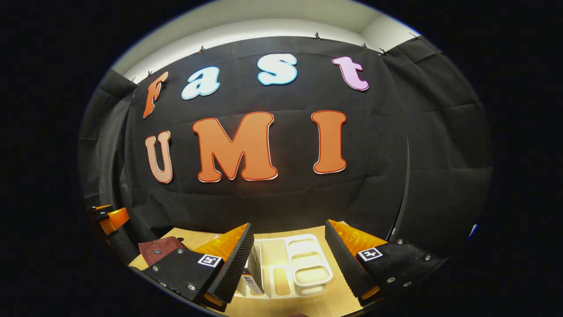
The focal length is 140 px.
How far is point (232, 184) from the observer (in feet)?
1.98

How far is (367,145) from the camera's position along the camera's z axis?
608mm

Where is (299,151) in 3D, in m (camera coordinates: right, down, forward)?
(0.072, -0.050, 0.590)

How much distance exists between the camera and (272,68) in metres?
0.54

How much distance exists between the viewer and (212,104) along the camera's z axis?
535mm

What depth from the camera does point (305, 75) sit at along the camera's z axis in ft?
1.78

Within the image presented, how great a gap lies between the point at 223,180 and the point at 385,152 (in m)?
0.84

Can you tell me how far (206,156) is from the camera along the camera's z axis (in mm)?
556

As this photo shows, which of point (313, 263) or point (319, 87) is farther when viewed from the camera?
point (319, 87)

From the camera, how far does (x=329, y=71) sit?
1.779ft

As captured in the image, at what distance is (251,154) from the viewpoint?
22.44 inches

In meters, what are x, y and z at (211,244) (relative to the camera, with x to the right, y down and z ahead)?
(-0.059, 0.078, 0.087)

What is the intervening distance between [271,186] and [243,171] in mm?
146

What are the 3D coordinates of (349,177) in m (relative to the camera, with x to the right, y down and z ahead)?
(0.327, 0.084, 0.636)

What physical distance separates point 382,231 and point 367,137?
78.7 centimetres

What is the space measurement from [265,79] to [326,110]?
322mm

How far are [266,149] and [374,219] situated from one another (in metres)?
0.83

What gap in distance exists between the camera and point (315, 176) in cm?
62.1

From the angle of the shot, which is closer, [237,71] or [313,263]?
[313,263]

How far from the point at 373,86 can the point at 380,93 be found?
0.06m
